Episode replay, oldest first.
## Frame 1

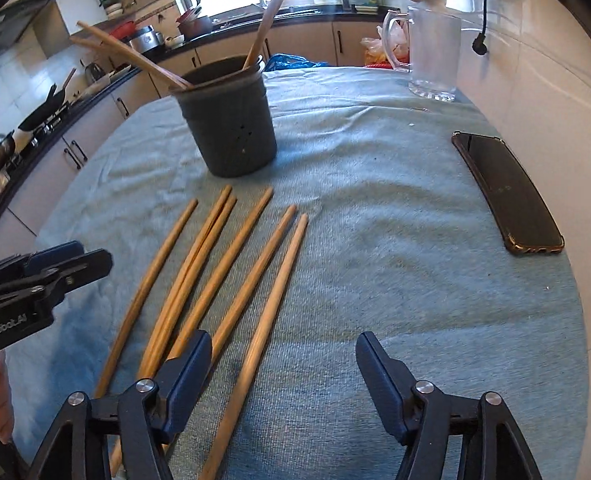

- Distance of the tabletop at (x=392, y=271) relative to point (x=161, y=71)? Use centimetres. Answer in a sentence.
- As the crow flies, point (x=161, y=71) to the tabletop at (x=392, y=271) is 23.1 centimeters.
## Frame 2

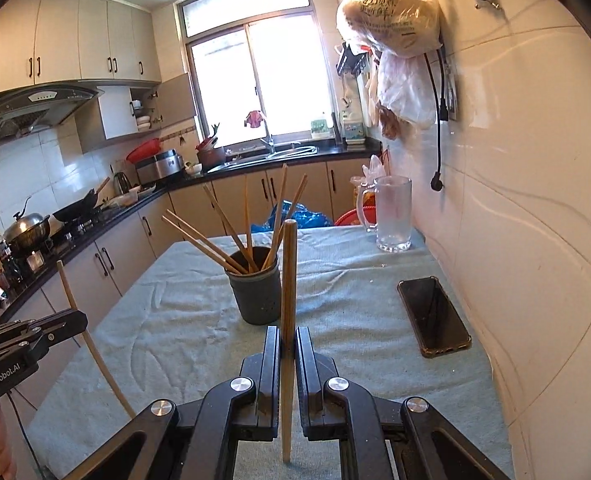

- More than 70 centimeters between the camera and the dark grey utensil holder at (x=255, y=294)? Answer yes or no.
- No
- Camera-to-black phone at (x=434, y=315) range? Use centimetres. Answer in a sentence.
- In this image, the depth of the black phone at (x=434, y=315) is roughly 33.0 centimeters.
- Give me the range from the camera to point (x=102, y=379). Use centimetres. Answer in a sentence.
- The camera sees point (x=102, y=379) at a depth of 28.2 centimeters.
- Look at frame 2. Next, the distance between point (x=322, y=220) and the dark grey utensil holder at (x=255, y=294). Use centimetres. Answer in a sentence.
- The distance from point (x=322, y=220) to the dark grey utensil holder at (x=255, y=294) is 59.3 centimeters.
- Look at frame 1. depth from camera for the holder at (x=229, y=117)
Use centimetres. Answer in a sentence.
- The photo places the holder at (x=229, y=117) at a depth of 18.3 centimeters.
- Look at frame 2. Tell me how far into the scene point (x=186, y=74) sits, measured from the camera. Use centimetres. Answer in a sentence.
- Point (x=186, y=74) sits 171.0 centimeters from the camera.
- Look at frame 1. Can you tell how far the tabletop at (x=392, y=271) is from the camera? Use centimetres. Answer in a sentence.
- In camera coordinates, the tabletop at (x=392, y=271) has a depth of 15.6 centimeters.
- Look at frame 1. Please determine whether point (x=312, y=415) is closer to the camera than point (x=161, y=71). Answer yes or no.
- Yes
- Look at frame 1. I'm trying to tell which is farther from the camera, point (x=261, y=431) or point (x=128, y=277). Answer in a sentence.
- Out of point (x=261, y=431) and point (x=128, y=277), the one further from the camera is point (x=128, y=277).
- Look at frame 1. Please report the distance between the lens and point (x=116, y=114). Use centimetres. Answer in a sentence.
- Measured from the camera, point (x=116, y=114) is 97.6 centimeters away.
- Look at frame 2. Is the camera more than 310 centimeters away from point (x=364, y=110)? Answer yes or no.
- No
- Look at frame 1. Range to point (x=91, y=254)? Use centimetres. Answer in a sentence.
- As far as I can tell, point (x=91, y=254) is 12.6 centimeters from the camera.
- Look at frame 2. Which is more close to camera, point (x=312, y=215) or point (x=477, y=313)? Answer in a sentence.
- For point (x=312, y=215) versus point (x=477, y=313), closer to the camera is point (x=477, y=313).
